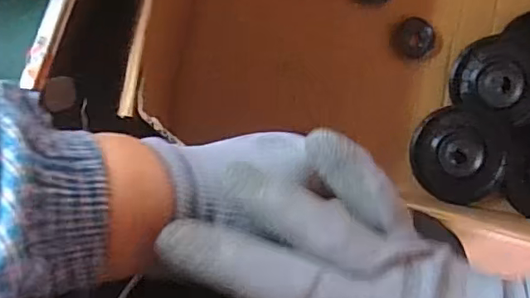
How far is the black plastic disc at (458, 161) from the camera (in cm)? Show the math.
Edge pixels: (408, 154), (506, 154)
Actual span ≈ 14.7 cm
Span in the image = 506 − 408 = 98 px
Focal length ≈ 550 px
Depth = focal length × actual span / span in the image = 550 × 14.7 / 98 = 82.5 cm
